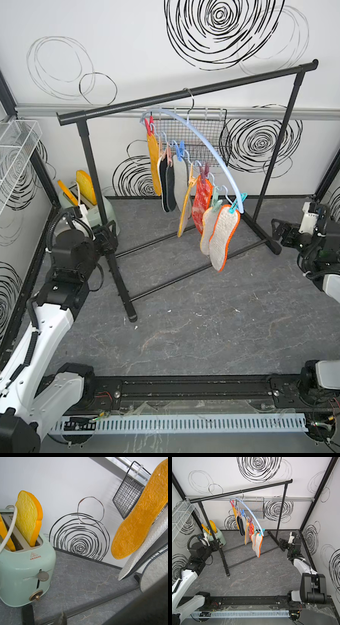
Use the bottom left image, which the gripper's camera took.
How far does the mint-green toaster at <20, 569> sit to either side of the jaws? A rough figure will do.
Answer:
15 cm left
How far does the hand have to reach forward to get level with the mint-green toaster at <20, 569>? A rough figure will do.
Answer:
13 cm
